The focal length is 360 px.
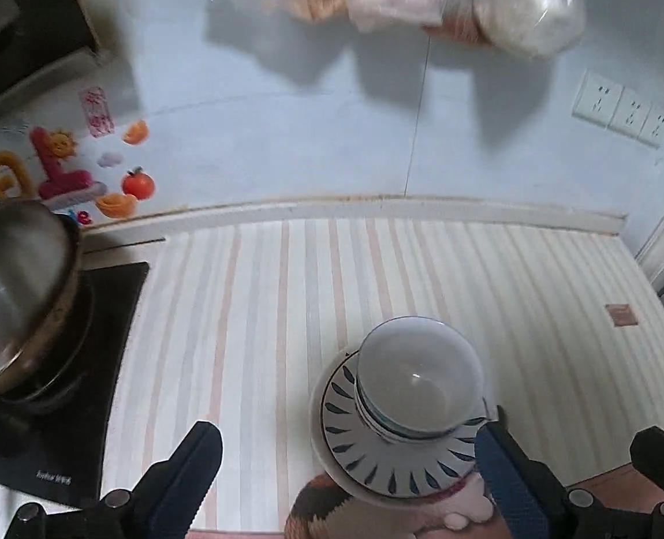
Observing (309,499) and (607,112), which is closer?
(309,499)

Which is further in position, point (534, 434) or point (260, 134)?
point (260, 134)

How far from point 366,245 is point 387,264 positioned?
5.0 cm

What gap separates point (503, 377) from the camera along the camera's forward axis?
0.41 meters

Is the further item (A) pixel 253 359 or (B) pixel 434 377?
(A) pixel 253 359

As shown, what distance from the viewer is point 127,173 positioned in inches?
19.48

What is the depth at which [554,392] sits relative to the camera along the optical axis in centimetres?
39.3

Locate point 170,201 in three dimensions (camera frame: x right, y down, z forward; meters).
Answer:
(-0.273, -0.124, 0.552)

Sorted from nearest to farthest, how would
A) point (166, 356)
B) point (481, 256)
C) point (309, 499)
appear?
point (309, 499)
point (166, 356)
point (481, 256)

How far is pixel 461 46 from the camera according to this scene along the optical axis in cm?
39.2

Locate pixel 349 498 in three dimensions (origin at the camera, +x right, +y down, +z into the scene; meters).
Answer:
(0.016, 0.236, 0.311)

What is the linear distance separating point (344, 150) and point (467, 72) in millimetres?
221

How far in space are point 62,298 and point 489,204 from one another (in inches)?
26.65

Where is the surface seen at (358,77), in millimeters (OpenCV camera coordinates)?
(33, -265, 433)

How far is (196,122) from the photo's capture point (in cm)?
45.6

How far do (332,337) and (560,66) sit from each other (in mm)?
539

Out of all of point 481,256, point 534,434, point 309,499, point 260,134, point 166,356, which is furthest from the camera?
point 481,256

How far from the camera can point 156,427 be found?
0.36m

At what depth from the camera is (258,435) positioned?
1.184 ft

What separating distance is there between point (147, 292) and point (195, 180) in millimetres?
193

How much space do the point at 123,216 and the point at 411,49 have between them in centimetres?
53.2

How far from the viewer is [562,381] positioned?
40.4 cm

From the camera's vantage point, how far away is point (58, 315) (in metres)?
0.31
